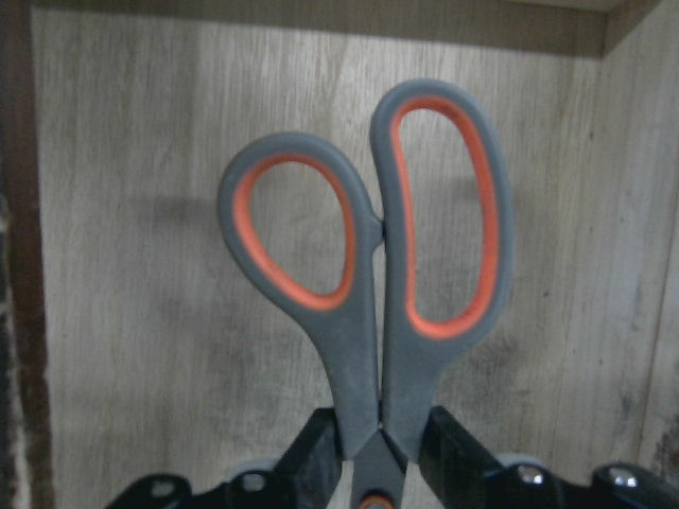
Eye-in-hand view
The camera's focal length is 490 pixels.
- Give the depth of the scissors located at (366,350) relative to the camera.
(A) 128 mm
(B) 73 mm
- (A)
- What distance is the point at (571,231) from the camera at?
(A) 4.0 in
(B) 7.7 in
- (B)
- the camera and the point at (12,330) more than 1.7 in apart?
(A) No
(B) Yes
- (B)
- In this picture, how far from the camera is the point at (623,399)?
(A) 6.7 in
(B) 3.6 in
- (A)
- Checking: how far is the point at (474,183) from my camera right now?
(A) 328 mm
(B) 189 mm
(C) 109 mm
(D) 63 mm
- (B)
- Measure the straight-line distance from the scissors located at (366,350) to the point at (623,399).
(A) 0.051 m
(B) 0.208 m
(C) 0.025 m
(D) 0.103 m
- (D)
